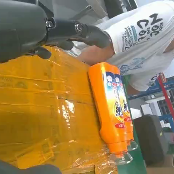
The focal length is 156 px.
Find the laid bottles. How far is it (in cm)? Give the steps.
Pixel: (111, 105)
Edge pixels: (99, 63), (123, 163)
Size in pixels = sqrt((123 - 99)^2 + (163 - 63)^2) = 103 px
Actual size: about 29.6 cm
Distance = focal length * actual size / size in pixels = 156 * 29.6 / 103 = 44.8 cm
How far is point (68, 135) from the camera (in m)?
0.34
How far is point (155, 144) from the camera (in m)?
0.73
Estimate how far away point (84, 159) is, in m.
0.36
